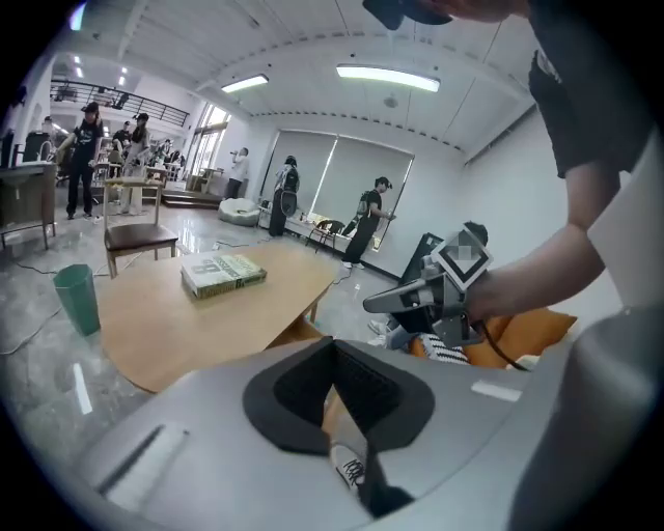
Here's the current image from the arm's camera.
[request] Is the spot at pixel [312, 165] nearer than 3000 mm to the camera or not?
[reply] No.
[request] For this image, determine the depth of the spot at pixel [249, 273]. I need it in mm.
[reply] 547 mm, roughly.
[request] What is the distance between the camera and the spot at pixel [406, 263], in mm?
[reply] Roughly 3030 mm from the viewpoint.
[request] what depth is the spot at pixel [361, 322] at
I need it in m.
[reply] I'd estimate 1.351 m.
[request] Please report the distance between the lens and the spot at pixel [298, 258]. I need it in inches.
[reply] It's 37.7 in away.
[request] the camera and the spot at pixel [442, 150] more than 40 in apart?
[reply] Yes.
